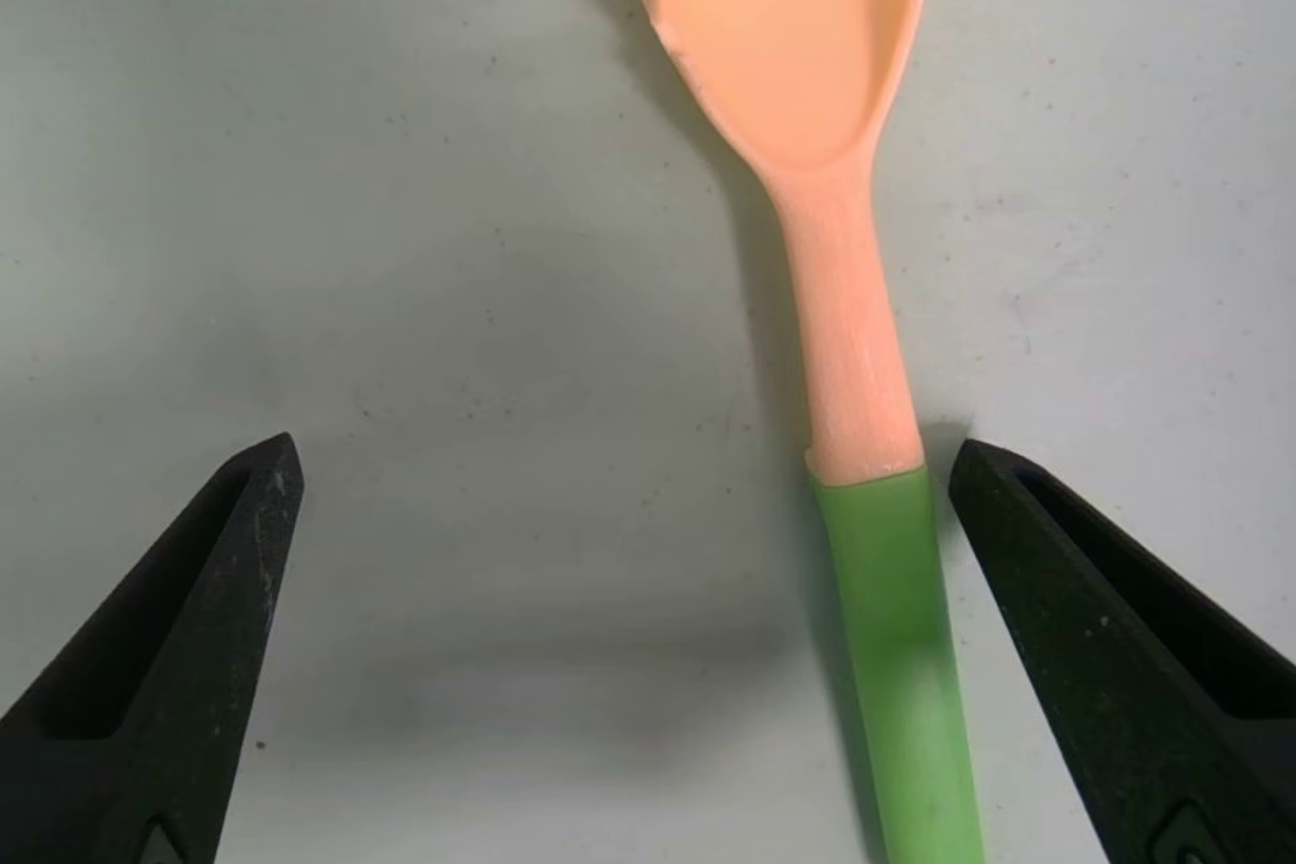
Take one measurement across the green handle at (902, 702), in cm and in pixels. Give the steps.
True size ≈ 1.4 cm
Edges: (861, 710), (959, 693)
Apparent size = √((959 − 861)² + (710 − 693)²) = 99 px
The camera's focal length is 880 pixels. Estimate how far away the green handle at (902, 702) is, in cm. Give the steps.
Distance = focal length × true size / apparent size = 880 × 1.4 / 99 = 12.4 cm
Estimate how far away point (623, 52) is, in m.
0.120
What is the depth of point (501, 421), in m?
0.132
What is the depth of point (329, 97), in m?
0.123
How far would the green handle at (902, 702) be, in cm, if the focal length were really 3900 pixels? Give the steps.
Distance = focal length × true size / apparent size = 3900 × 1.4 / 99 = 55.2 cm
